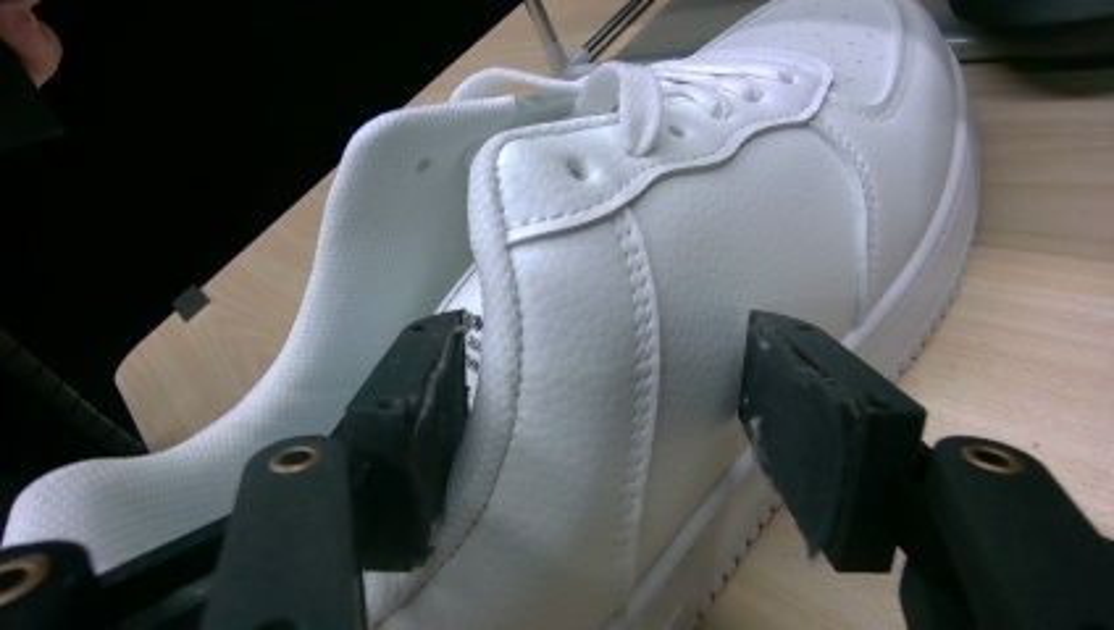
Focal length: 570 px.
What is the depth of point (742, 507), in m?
0.12
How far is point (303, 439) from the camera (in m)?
0.07
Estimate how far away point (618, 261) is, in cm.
8.9
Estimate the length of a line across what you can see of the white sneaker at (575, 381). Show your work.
Physical size ~ 12.4 cm
Edge pixels: (342, 163), (747, 541)
Size in pixels = sqrt((747 - 342)**2 + (541 - 163)**2) = 554 px
